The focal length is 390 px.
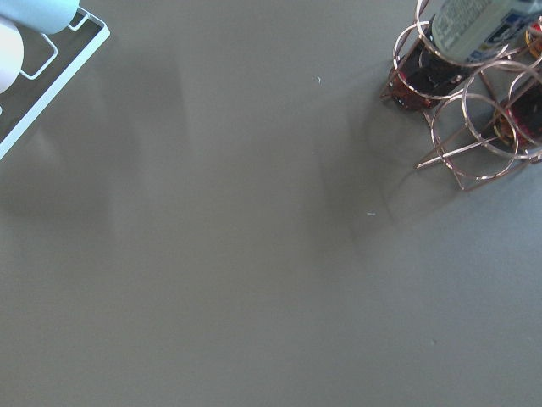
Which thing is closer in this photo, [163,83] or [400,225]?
[400,225]

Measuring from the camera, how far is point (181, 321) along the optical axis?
0.377m

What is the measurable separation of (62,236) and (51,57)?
0.199 m

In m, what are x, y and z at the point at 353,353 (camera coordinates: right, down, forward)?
(0.078, 0.141, 0.377)

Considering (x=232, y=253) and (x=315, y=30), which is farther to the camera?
(x=315, y=30)

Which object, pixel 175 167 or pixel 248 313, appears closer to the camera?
pixel 248 313

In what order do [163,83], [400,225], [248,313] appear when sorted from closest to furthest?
1. [248,313]
2. [400,225]
3. [163,83]

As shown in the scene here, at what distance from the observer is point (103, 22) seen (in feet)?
1.424

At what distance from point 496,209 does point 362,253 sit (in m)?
0.152

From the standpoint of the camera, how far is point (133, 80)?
1.418 ft

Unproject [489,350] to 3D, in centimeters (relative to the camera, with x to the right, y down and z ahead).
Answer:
(21.1, 14.1, 38.1)

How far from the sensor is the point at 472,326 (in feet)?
1.267

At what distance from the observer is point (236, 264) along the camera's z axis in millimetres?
391

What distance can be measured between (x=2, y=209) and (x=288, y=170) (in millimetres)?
293

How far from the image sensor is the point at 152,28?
447 mm

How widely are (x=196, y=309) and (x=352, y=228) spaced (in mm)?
175

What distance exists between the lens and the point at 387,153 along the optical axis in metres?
0.424

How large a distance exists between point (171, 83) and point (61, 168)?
0.479 ft

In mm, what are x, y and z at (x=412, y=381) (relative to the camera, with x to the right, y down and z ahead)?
(133, 166, 373)

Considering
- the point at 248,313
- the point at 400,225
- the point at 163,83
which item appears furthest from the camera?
the point at 163,83

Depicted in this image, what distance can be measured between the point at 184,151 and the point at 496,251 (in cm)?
34.0

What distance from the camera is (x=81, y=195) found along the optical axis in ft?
1.316

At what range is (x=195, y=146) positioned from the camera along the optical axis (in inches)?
16.44
